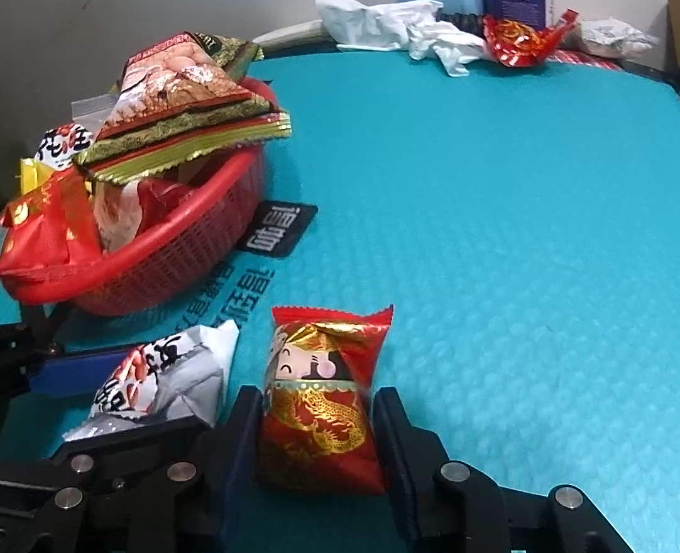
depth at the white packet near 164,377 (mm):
123
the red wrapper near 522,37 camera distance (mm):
238
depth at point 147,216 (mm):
127
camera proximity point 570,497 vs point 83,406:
point 570,497
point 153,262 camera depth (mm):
139
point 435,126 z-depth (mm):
224
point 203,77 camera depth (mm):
120
